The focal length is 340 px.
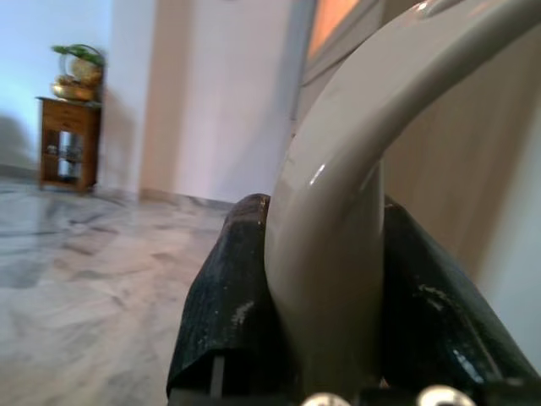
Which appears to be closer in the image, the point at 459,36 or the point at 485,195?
the point at 459,36

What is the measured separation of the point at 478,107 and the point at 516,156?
15.5 cm

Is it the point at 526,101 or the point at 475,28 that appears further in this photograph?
the point at 526,101

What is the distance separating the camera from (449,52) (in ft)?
0.243

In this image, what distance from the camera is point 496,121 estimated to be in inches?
32.23

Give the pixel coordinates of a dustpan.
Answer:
(339, 211)

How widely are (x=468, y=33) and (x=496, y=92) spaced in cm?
91.3

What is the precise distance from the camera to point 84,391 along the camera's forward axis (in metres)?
0.904

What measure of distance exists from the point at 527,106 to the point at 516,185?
7.54 inches

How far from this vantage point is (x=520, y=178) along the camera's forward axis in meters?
0.840

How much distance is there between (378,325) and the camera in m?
0.064

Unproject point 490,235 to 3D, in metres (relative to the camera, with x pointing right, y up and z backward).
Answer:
(0.563, -0.097, -0.879)

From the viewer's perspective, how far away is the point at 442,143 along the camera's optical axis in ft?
2.699

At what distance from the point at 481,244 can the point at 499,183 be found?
0.160 metres

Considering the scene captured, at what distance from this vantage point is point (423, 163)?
32.74 inches

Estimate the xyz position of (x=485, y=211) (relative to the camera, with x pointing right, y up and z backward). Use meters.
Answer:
(0.540, -0.033, -0.863)

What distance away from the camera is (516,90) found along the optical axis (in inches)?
31.93
